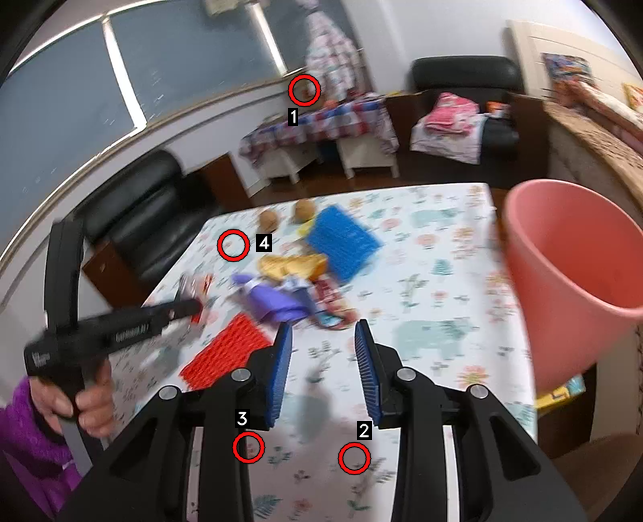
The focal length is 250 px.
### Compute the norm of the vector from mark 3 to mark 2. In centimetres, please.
~8.0cm

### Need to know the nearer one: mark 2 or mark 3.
Mark 2

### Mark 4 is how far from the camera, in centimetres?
~38.8cm

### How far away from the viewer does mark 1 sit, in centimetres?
~154.2cm

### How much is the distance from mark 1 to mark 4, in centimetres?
~173.3cm

